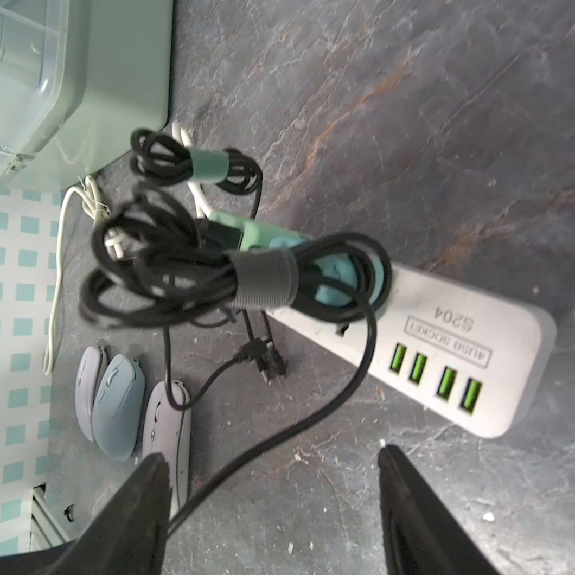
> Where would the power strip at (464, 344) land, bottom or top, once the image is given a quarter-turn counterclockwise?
top
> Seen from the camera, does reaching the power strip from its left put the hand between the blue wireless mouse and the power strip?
yes
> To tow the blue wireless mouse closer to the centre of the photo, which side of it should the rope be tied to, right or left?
right
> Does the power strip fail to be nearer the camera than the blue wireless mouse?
no
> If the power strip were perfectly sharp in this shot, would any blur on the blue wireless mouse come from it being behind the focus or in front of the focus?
behind the focus
